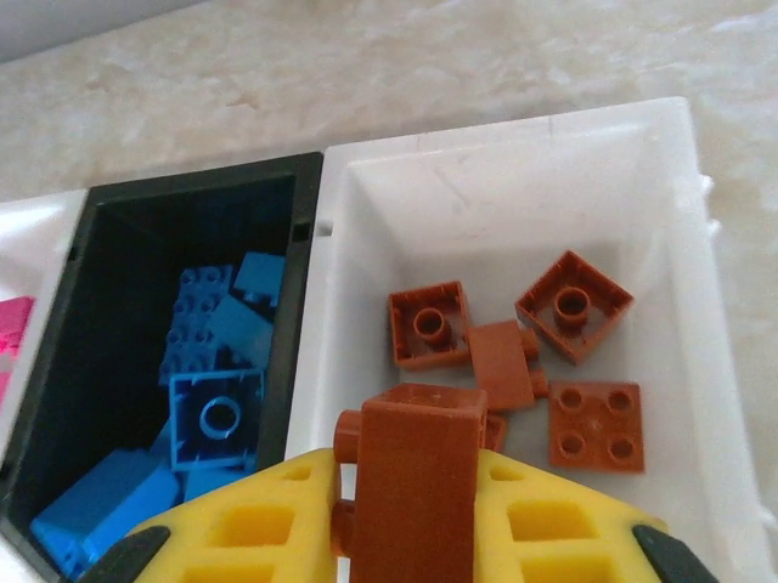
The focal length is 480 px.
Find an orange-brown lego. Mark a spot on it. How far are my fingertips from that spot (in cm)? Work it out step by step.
Where the fingertips would meet: at (392, 477), depth: about 9.3 cm
Orange-brown lego: at (596, 428), depth: about 16.9 cm
Ahead = object depth - fingertip depth = 16.9 - 9.3 = 7.6 cm
Right of the fingertips: about 7.3 cm
Down from the fingertips: about 1.2 cm
Total distance = sqrt(ahead^2 + right^2 + down^2) = sqrt(7.6^2 + 7.3^2 + 1.2^2) = 10.6 cm
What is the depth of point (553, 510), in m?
0.070
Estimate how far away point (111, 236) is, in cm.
21.6
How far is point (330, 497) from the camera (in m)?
0.079
